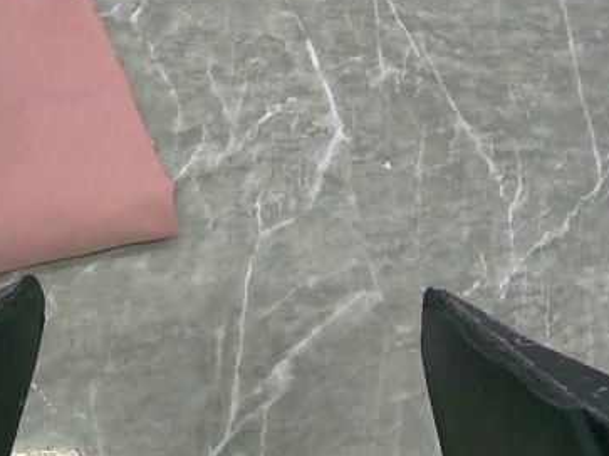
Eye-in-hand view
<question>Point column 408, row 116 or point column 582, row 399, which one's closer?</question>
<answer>point column 582, row 399</answer>
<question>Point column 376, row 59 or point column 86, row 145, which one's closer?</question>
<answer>point column 86, row 145</answer>
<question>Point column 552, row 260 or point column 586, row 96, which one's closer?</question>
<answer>point column 552, row 260</answer>
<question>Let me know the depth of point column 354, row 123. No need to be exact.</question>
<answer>around 51 centimeters</answer>
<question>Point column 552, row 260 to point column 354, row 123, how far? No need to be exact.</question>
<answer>around 18 centimeters</answer>
